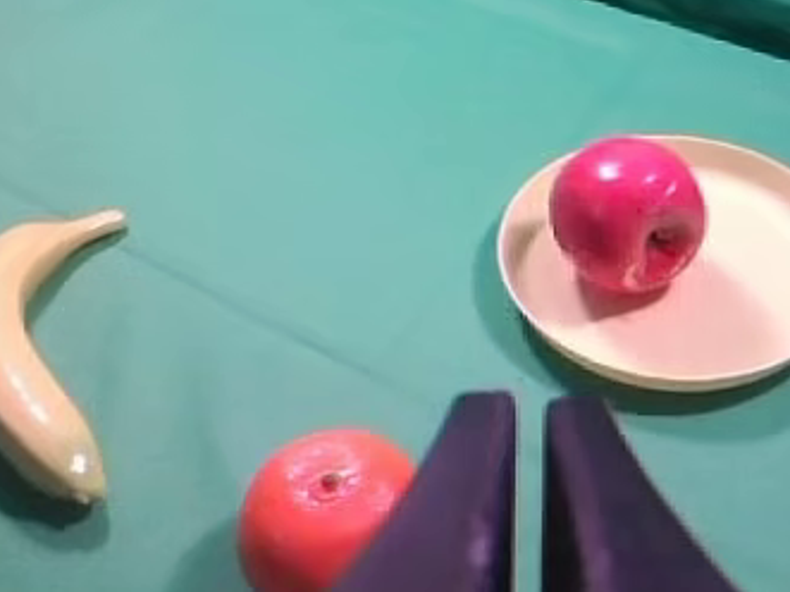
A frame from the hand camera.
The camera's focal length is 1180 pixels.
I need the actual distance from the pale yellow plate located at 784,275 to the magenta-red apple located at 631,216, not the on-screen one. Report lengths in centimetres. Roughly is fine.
11 cm
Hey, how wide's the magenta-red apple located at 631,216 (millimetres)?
76 mm
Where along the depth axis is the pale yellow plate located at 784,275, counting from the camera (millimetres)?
628 mm
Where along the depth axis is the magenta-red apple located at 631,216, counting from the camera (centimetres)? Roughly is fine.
57 cm
